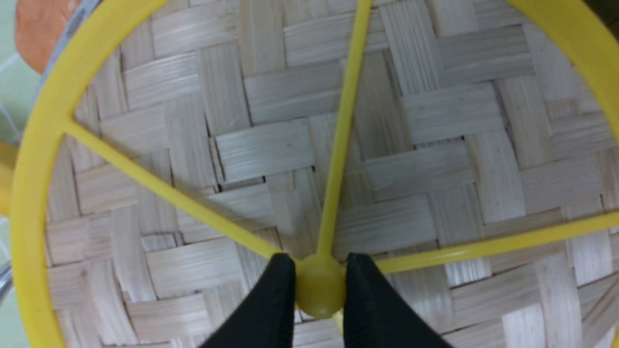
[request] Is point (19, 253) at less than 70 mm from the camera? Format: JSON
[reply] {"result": false}
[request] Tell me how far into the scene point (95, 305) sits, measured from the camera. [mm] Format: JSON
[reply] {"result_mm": 134}
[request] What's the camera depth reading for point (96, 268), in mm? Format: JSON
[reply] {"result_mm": 133}
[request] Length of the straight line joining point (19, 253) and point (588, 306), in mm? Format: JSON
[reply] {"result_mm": 171}
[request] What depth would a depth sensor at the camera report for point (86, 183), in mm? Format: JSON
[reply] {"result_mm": 133}
